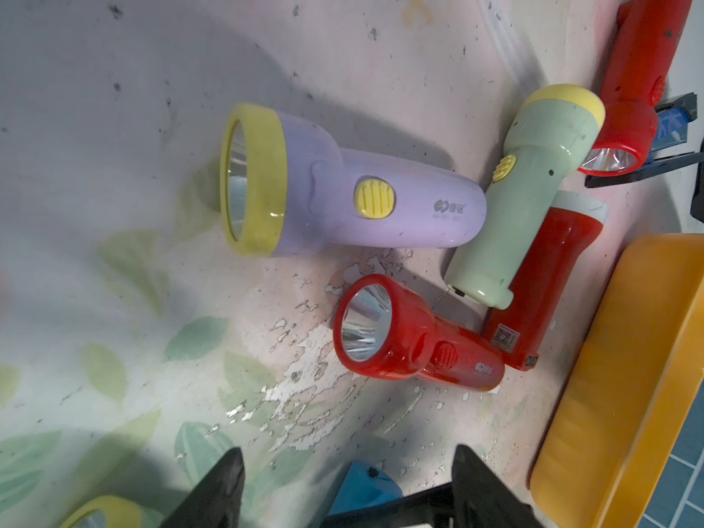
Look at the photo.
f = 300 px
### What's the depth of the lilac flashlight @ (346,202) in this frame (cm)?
~10.6 cm.

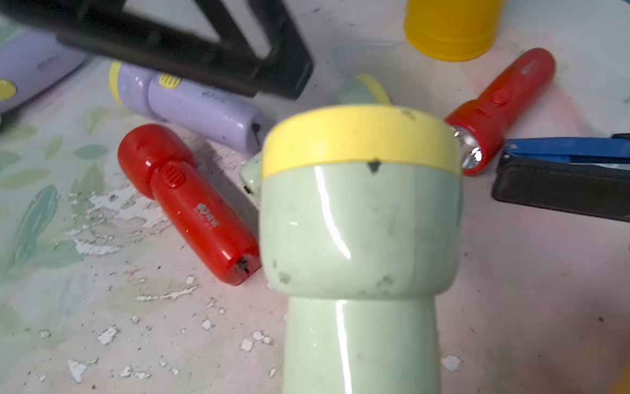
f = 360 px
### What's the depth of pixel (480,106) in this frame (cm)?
~26.8 cm.

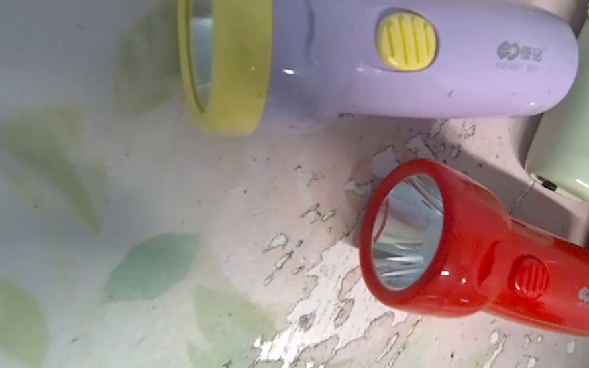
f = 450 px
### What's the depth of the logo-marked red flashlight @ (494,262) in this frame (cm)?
~12.4 cm.

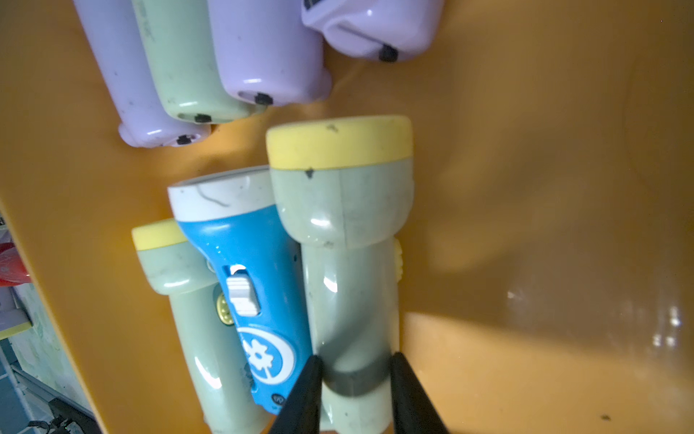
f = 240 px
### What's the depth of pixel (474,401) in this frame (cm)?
~11.2 cm.

